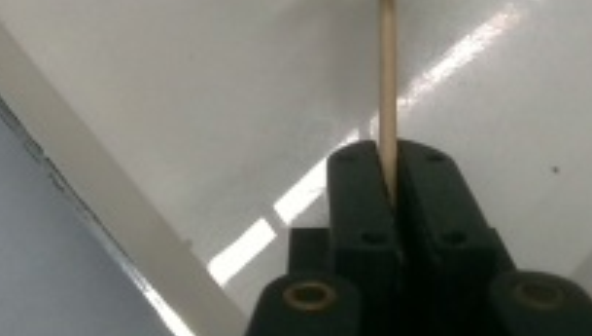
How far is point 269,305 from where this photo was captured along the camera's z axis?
0.069 m

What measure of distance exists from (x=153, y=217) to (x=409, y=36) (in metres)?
0.061

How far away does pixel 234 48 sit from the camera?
126mm

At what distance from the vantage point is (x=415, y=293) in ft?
0.271

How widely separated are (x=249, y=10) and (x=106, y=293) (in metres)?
0.061

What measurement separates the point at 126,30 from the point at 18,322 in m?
0.058

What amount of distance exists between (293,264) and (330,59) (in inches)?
2.07

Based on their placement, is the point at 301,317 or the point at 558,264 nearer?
the point at 301,317

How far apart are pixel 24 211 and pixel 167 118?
31 millimetres

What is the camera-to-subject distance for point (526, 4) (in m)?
0.127

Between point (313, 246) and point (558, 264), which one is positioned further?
point (558, 264)

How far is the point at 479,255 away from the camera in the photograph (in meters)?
0.075

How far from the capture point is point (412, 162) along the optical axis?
0.092m

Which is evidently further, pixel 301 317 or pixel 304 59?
pixel 304 59

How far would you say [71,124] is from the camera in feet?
0.392

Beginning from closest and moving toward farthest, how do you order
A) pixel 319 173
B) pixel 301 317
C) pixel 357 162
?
pixel 301 317
pixel 357 162
pixel 319 173

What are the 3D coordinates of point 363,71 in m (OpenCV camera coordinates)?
(0.013, -0.019, 0.123)

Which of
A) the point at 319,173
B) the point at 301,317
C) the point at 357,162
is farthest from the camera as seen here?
the point at 319,173

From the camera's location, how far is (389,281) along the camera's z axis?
0.078 metres

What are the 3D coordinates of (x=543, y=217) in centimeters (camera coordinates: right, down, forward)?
(4.5, 0.9, 11.4)

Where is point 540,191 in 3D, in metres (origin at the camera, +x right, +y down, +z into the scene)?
(0.046, 0.004, 0.116)

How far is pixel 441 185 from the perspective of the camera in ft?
0.285
